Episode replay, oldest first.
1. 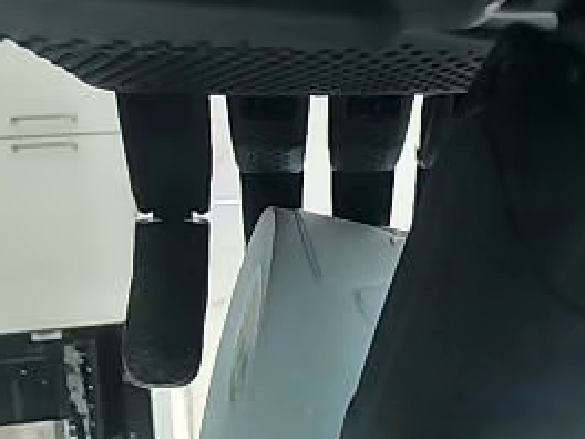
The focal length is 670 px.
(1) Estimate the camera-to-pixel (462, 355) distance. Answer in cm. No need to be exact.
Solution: 7 centimeters
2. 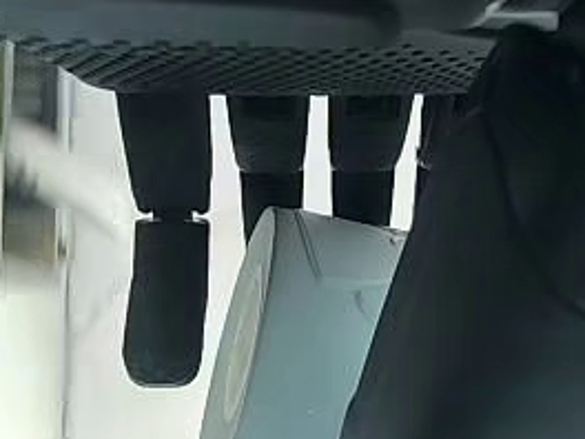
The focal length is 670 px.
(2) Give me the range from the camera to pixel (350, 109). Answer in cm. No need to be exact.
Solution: 16 centimeters
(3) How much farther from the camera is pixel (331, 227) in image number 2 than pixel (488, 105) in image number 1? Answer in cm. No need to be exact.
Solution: 7 centimeters
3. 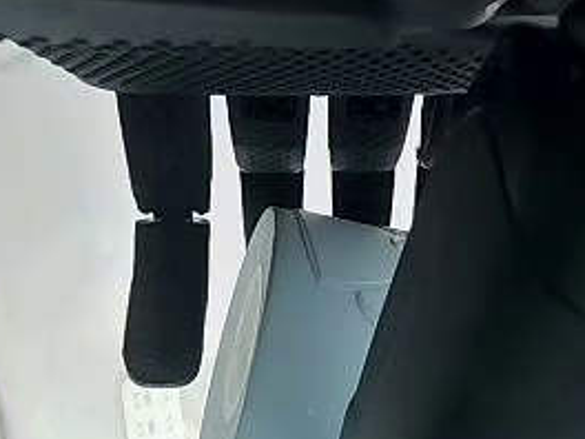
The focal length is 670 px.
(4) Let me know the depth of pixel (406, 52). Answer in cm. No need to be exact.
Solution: 8 centimeters
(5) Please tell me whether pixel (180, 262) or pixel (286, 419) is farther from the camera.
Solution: pixel (180, 262)
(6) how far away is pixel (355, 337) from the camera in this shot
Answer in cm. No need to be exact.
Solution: 12 centimeters
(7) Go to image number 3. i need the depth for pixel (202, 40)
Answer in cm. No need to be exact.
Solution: 7 centimeters
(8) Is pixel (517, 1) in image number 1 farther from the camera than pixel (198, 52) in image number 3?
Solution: no
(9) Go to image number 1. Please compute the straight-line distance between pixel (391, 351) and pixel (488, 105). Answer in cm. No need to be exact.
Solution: 3 centimeters
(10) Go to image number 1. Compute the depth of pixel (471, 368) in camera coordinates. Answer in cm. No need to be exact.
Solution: 7 centimeters
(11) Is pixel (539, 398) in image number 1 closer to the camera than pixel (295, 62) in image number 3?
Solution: yes
